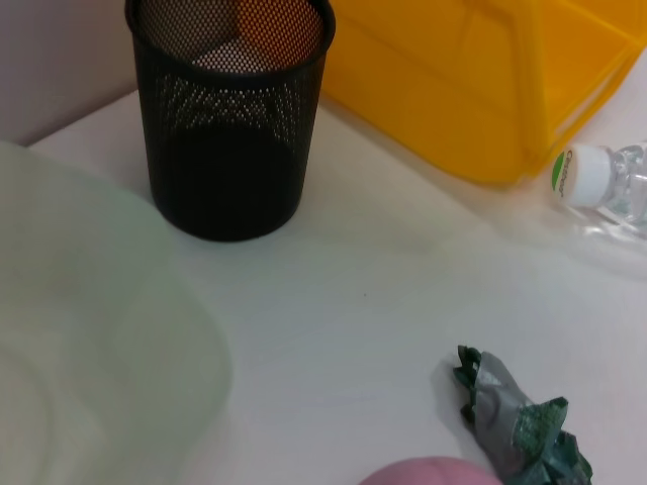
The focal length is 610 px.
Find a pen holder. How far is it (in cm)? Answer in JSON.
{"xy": [230, 131], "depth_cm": 25.6}
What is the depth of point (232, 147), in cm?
26.4
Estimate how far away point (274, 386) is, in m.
0.269
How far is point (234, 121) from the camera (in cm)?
25.2
